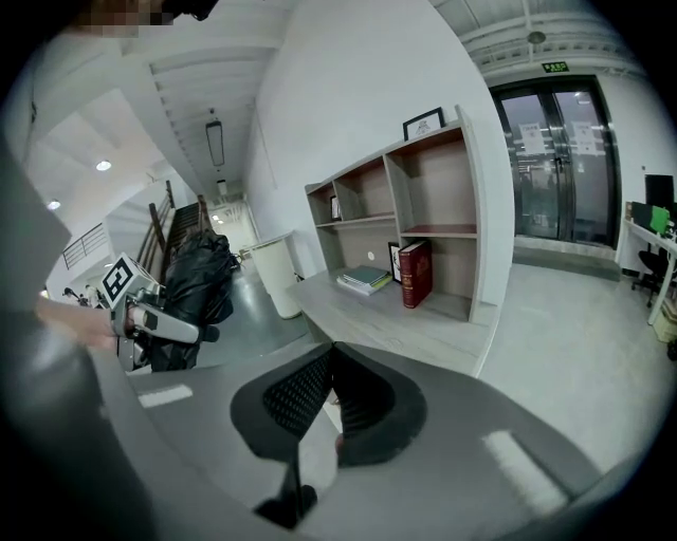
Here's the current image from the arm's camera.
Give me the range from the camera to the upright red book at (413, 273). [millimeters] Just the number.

530

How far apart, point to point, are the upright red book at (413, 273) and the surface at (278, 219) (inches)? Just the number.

78.0

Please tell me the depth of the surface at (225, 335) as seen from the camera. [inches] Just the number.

54.7

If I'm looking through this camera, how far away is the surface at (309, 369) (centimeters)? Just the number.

8.0

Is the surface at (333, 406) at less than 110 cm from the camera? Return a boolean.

True

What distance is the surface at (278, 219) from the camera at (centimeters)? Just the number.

205.7

